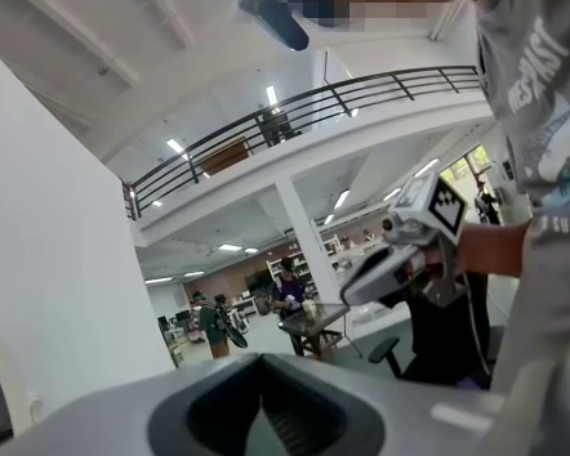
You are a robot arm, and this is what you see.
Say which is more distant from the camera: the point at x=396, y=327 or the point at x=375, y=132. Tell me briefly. The more distant is the point at x=375, y=132.
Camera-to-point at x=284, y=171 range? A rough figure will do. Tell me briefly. That's 8 feet.
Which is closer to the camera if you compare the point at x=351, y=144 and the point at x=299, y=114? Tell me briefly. The point at x=351, y=144 is in front.
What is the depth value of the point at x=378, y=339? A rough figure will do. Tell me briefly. The depth is 6 feet.
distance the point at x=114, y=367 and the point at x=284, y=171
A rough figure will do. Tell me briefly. Just about 8 feet.
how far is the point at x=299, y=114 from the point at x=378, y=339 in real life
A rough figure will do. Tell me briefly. Around 11 feet, point to point.
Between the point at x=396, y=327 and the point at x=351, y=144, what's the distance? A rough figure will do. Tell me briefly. I'd say 8 feet.
